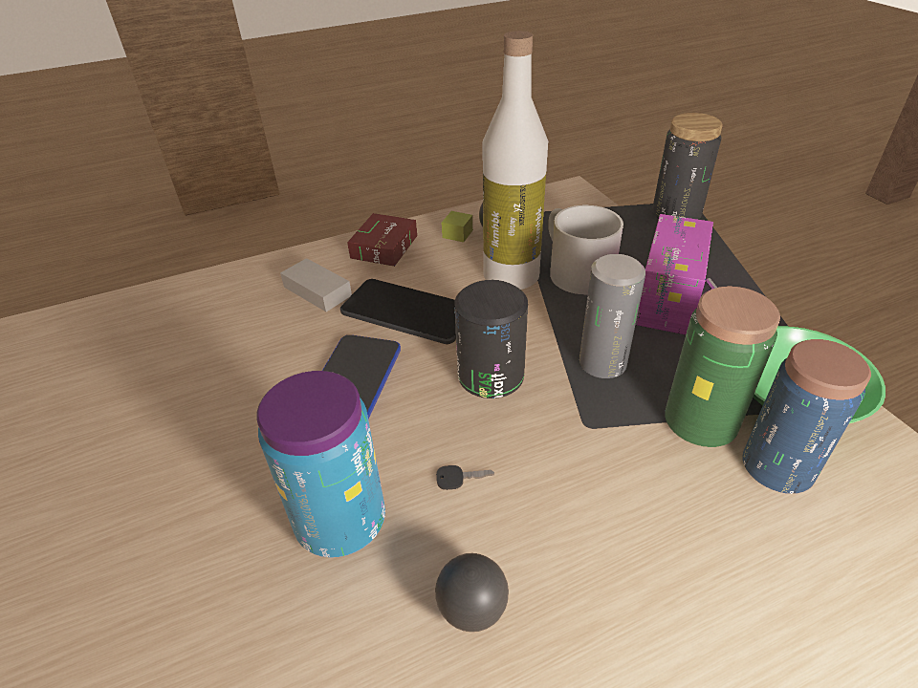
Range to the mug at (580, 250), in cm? 76.3
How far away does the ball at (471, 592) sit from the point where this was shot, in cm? 45.4
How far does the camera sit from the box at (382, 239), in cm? 86.9
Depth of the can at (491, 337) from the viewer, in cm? 61.0
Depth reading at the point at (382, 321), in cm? 76.5
